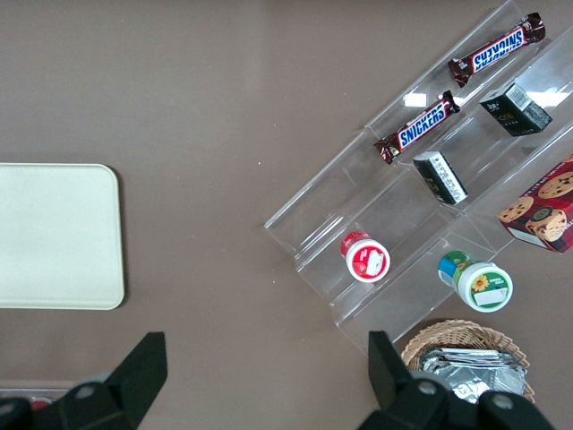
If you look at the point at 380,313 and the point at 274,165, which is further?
the point at 274,165

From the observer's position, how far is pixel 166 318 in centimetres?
64.0

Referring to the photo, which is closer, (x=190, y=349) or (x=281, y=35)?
(x=281, y=35)

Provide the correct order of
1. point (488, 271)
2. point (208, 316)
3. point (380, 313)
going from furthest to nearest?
1. point (208, 316)
2. point (380, 313)
3. point (488, 271)

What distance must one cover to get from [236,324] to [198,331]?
0.072m

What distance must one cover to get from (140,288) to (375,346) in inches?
23.40

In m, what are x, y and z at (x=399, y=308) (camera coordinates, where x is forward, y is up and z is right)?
(0.534, -0.144, 0.162)

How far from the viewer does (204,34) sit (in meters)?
0.567

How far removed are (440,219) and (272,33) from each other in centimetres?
40.7

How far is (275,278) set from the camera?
621 millimetres

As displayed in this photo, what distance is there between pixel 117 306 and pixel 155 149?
0.951ft

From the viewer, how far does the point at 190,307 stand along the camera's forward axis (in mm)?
636

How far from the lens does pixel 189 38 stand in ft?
1.863

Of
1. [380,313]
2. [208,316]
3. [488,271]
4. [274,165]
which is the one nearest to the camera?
[488,271]

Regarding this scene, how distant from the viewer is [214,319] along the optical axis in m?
0.638

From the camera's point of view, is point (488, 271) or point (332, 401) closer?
point (488, 271)

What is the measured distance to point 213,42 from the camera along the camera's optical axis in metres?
0.568

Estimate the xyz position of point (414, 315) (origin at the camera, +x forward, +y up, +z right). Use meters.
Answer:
(0.534, -0.155, 0.183)

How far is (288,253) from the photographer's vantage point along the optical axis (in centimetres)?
61.7

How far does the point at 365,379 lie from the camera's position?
648 millimetres

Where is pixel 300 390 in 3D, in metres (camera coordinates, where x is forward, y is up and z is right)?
(0.654, -0.326, 0.015)

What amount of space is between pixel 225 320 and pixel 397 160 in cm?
40.4

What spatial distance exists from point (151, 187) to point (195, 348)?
0.300 m
